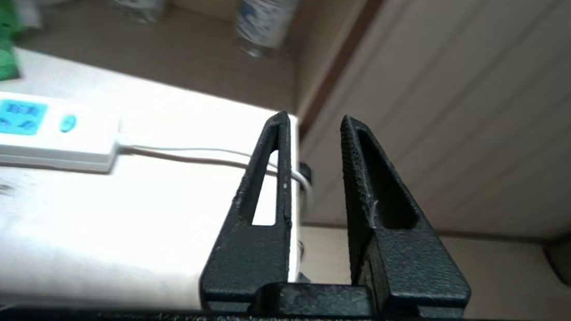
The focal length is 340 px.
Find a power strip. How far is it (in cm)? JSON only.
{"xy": [19, 130], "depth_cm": 24.9}
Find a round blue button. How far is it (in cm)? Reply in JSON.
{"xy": [68, 123], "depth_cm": 26.6}
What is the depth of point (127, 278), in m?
0.235
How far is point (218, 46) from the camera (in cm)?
43.7
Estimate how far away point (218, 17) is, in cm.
46.8
